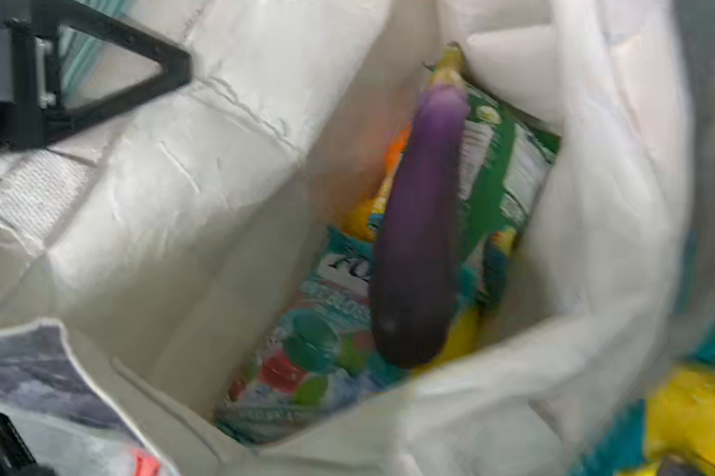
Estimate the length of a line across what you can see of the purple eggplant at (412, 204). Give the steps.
True span: about 4.2 cm
Edge pixels: (387, 203), (458, 208)
Span in the image = sqrt((458 - 387)^2 + (208 - 203)^2) = 71 px
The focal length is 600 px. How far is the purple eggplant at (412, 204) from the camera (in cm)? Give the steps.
Depth = focal length * true span / span in the image = 600 * 4.2 / 71 = 35.5 cm
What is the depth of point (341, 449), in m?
0.18
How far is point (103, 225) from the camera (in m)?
0.27
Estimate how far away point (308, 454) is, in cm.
18.1
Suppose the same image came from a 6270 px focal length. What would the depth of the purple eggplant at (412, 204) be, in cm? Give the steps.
Depth = focal length * true span / span in the image = 6270 * 4.2 / 71 = 370.9 cm
